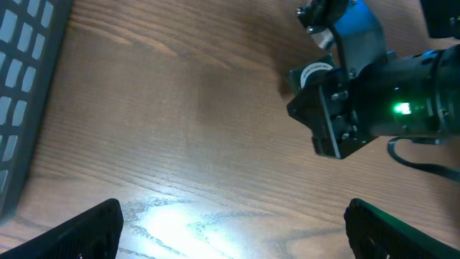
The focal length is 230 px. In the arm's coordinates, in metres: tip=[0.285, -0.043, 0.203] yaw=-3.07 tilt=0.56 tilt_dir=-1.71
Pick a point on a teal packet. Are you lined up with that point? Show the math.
Teal packet: pixel (302, 75)
Going straight down, the gripper lands at: (209, 170)
Gap right in the image ≈ 0.117 m
Gap up in the image ≈ 0.123 m
Image right, in the arm's axes = (cos(yaw), sin(yaw)) = (cos(-3.07), sin(-3.07)) = (-0.997, -0.072)
Image up, in the arm's axes = (-sin(yaw), cos(yaw)) = (0.072, -0.997)
Move = gap right × image right + gap up × image up = 0.117 × (-0.997, -0.072) + 0.123 × (0.072, -0.997) = (-0.108, -0.131) m
Goal = tip + move = (0.285, -0.043) + (-0.108, -0.131) = (0.177, -0.174) m
Length of the move = √((-0.108)² + (-0.131)²) = 0.170 m
Lined up (within 0.02 m)? 0.170 ≥ 0.02, so no
